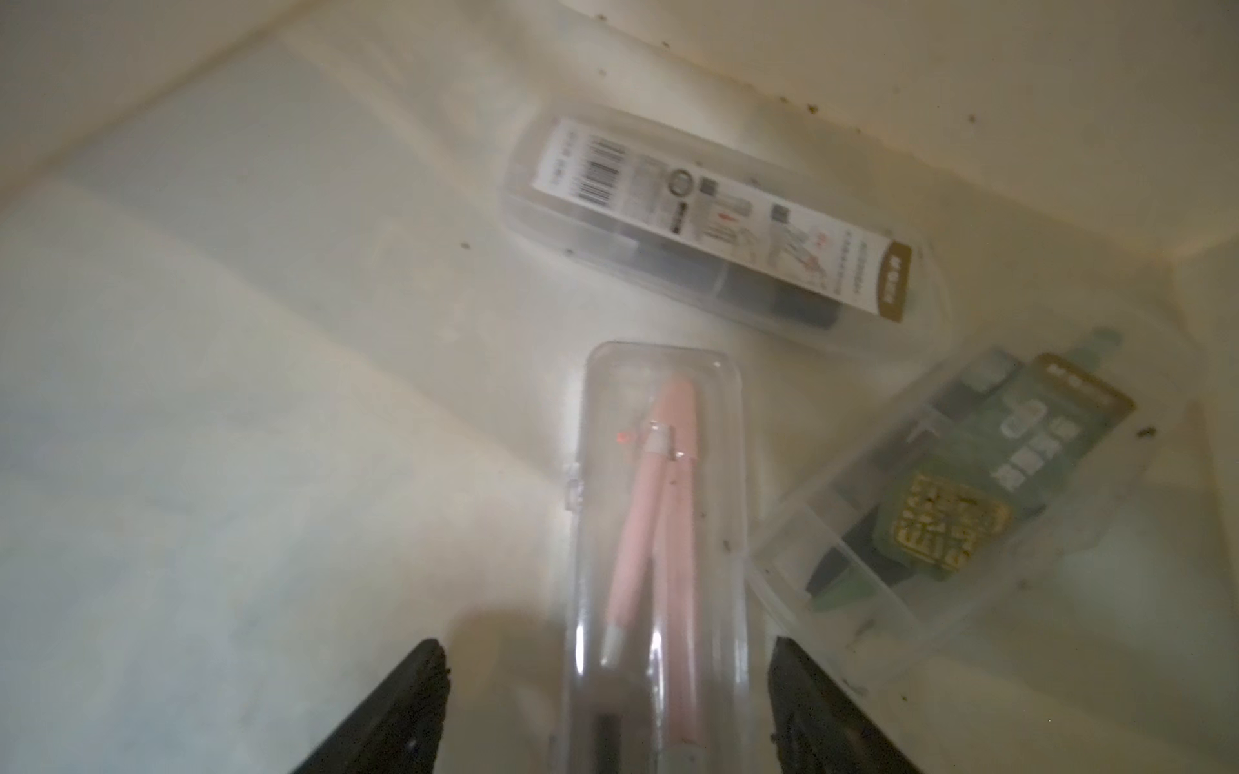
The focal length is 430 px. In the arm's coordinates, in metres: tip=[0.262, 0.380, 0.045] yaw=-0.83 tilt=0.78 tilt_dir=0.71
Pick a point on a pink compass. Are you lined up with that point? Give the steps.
Pink compass: pixel (661, 522)
Going straight down, the gripper lands at: (604, 644)
Gap right in the picture ≈ 0.016 m
Gap up in the picture ≈ 0.028 m
Picture right, in the arm's axes = (cos(yaw), sin(yaw)) = (cos(-0.83), sin(-0.83)) = (0.675, -0.738)
Picture up, in the arm's axes = (-sin(yaw), cos(yaw)) = (0.738, 0.675)
Move = gap right × picture right + gap up × picture up = 0.016 × (0.675, -0.738) + 0.028 × (0.738, 0.675) = (0.031, 0.007) m
New position = tip + move = (0.262, 0.380) + (0.031, 0.007) = (0.293, 0.387) m
Distance to move = √(0.031² + 0.007²) = 0.032 m
Lined up (within 0.02 m)? 0.032 ≥ 0.02, so no
